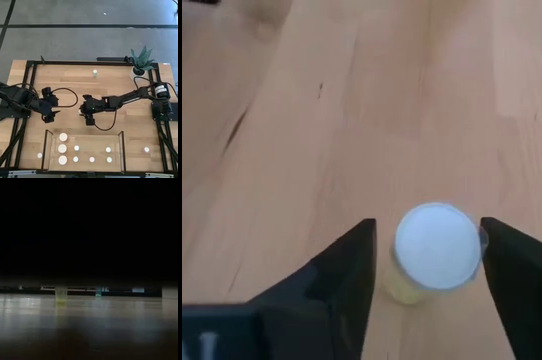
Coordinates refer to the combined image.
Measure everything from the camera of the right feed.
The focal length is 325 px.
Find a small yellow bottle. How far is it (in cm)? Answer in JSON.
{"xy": [430, 252], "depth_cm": 9.0}
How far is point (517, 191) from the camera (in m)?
0.18
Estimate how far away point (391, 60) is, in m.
0.21
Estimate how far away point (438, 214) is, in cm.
9.5
